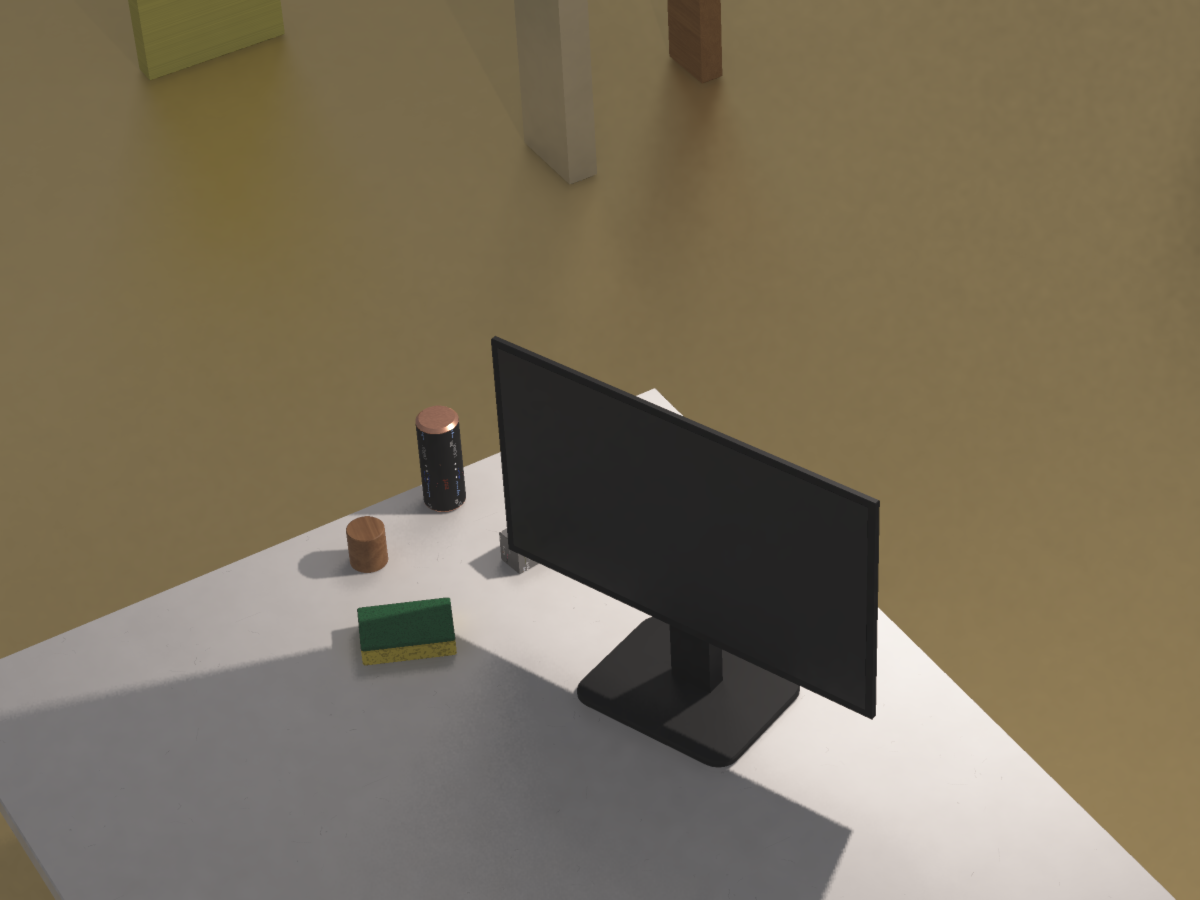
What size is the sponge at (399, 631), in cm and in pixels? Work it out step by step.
Real size: about 11.0 cm
Endpoints: (360, 636), (453, 625)
Size in the image = sqrt((453 - 360)^2 + (636 - 625)^2) = 94 px
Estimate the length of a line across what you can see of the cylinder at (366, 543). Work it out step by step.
Real size: about 6.8 cm
Endpoints: (363, 516), (370, 572)
Size in the image = sqrt((370 - 363)^2 + (572 - 516)^2) = 56 px
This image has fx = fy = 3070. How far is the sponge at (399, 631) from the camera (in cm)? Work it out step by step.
Distance = focal length * real size / size in the image = 3070 * 11.0 / 94 = 359.3 cm
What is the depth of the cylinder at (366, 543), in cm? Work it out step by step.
Distance = focal length * real size / size in the image = 3070 * 6.8 / 56 = 372.8 cm
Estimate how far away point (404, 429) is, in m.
5.250
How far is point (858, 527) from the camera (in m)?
3.202
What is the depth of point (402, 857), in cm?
337.5
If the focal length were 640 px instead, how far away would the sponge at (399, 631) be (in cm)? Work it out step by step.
Distance = focal length * real size / size in the image = 640 * 11.0 / 94 = 74.9 cm
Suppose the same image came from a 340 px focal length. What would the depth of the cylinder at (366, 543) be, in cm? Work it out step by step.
Distance = focal length * real size / size in the image = 340 * 6.8 / 56 = 41.3 cm
